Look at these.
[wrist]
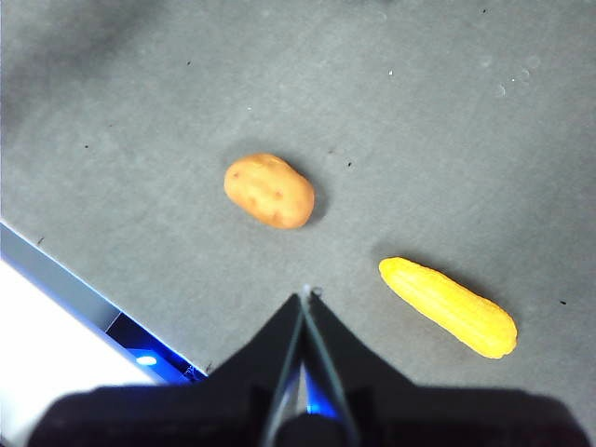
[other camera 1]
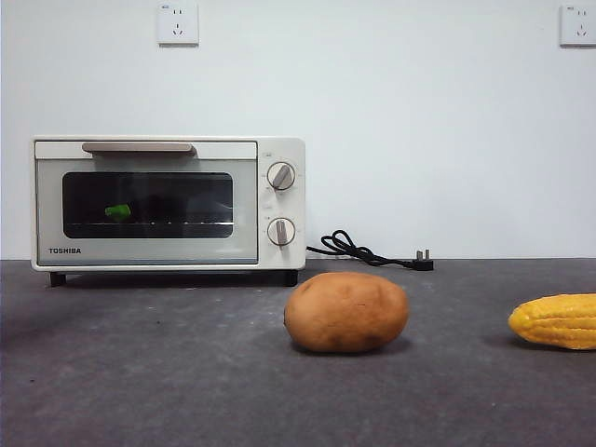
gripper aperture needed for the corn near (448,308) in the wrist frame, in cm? 4.1 centimetres
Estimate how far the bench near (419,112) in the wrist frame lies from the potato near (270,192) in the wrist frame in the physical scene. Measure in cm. 19.3 centimetres
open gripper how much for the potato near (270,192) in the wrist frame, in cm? 5.9 centimetres
